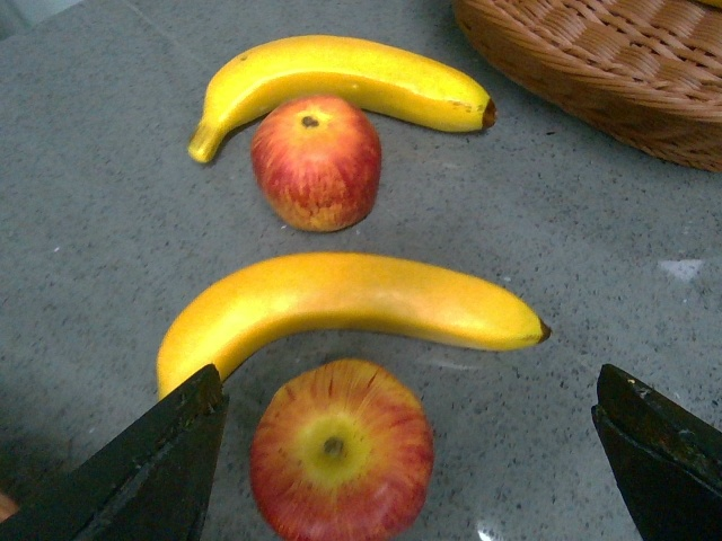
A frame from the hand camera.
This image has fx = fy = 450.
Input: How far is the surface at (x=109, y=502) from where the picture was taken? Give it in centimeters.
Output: ~6.3 cm.
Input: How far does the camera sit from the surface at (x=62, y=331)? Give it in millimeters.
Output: ~241 mm.
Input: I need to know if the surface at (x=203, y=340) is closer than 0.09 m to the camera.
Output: No.
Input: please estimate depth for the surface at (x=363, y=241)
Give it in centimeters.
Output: ~26.5 cm.
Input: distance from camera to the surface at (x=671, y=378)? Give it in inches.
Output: ~9.0 in.
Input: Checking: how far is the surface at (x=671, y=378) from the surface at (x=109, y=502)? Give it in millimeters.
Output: ~257 mm.
